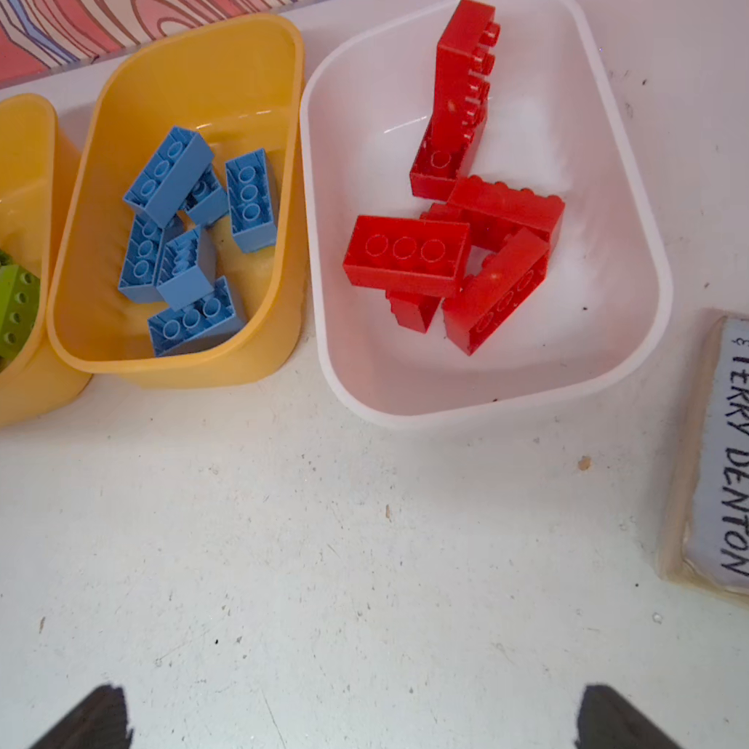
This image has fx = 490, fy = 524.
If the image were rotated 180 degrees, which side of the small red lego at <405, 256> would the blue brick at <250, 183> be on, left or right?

Right.

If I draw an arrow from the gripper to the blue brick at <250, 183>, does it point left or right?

Left.

